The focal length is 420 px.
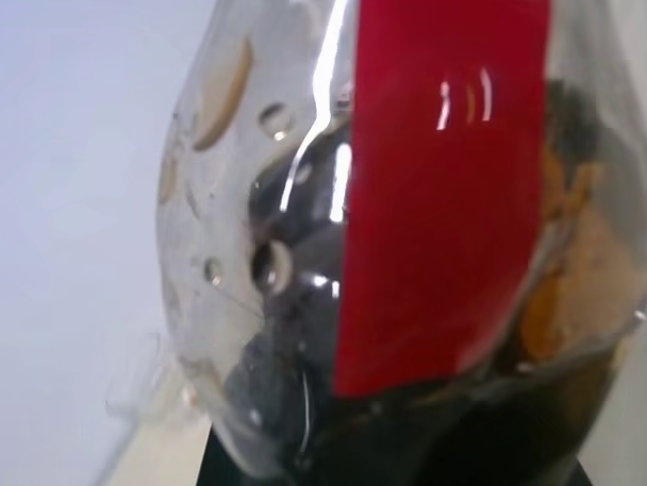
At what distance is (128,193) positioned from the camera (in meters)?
0.533

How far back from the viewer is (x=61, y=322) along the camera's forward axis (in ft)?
1.604

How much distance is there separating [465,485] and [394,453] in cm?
1.5

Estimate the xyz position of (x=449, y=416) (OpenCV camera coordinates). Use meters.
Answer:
(0.026, 0.036, 0.087)

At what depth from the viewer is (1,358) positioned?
45.6 cm

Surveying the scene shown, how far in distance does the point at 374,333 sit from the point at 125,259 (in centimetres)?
48.8

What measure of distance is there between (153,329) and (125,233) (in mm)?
129

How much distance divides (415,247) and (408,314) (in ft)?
0.070

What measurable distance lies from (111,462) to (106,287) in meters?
0.204

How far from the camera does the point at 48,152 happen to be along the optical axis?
48.6 centimetres

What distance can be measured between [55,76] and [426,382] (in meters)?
0.571

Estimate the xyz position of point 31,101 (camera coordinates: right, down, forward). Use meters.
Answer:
(-0.335, -0.162, 0.477)

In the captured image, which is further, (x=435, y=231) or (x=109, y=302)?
(x=109, y=302)

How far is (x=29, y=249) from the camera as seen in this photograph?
473 mm

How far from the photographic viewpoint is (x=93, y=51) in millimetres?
514

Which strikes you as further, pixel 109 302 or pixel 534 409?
pixel 109 302

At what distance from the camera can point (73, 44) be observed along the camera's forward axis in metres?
0.503

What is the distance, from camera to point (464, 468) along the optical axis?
8.1 centimetres

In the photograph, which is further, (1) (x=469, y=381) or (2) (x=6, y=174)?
(2) (x=6, y=174)

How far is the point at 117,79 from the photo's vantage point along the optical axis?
52.9 centimetres

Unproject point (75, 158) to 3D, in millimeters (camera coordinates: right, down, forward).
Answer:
(-300, -102, 502)
